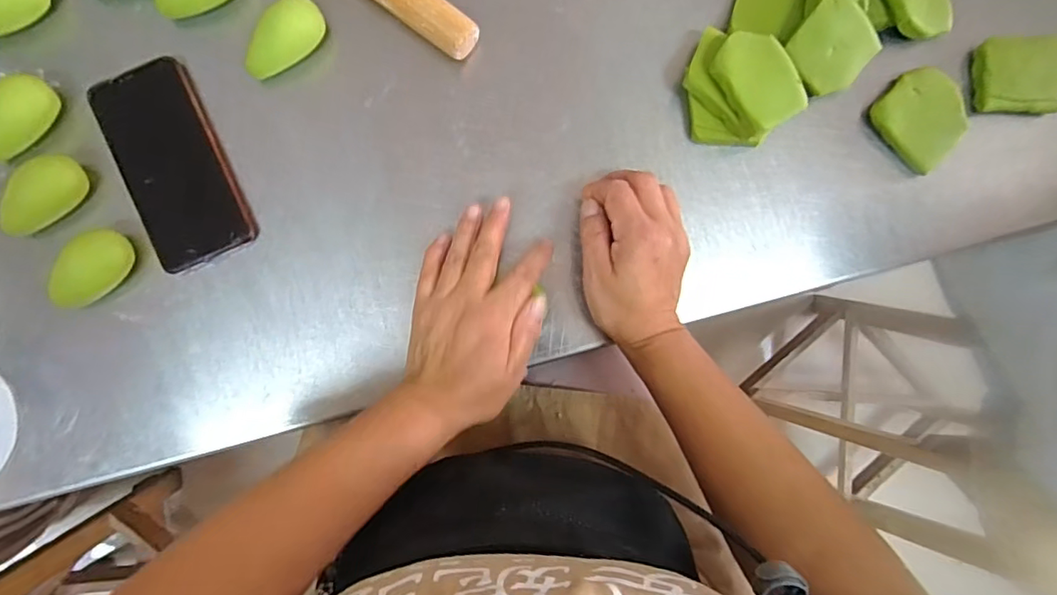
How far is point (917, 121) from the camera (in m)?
0.446
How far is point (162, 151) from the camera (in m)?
0.425
